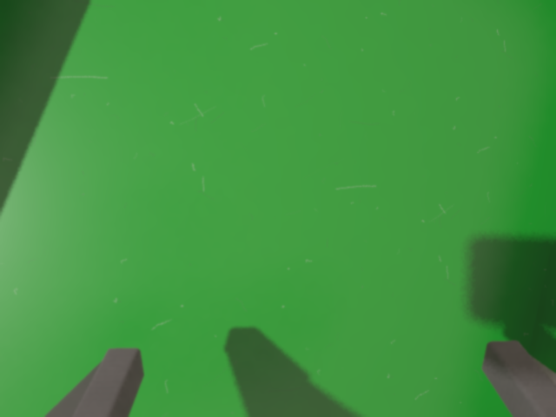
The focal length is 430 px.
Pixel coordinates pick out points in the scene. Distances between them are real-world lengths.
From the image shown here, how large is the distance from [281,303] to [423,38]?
0.408 feet

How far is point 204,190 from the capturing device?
0.490 ft

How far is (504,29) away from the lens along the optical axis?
19.1cm

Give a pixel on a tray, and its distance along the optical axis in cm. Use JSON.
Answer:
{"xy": [276, 201], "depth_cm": 15.7}

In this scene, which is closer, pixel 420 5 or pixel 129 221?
pixel 129 221

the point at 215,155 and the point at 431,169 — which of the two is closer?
the point at 215,155

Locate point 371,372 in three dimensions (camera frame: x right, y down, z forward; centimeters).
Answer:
(3.6, 6.3, 16.3)

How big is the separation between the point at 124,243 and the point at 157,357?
1.55 inches

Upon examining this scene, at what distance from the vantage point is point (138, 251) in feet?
0.466

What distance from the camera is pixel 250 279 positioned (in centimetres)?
15.2

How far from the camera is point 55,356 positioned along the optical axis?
0.437ft

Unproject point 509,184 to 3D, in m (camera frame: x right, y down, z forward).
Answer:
(0.102, -0.010, 0.187)

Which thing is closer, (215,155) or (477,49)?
(215,155)

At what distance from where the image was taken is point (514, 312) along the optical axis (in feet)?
0.602

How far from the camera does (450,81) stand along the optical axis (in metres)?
0.181

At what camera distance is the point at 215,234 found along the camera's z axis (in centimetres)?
15.0

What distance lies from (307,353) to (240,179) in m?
0.068
